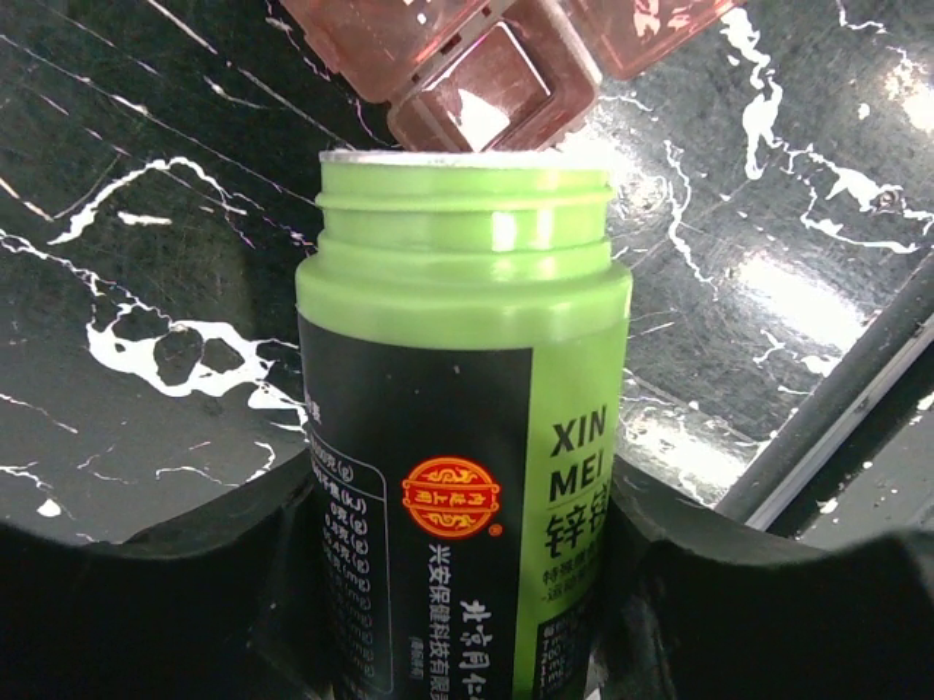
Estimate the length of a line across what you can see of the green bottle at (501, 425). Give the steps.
Real size ≈ 4.4 cm
Edge pixels: (310, 425), (618, 425)
Size in the image = 618 − 310 = 308 px
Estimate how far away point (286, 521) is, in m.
0.08
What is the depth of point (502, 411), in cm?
7.0
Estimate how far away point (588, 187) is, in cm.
7.1
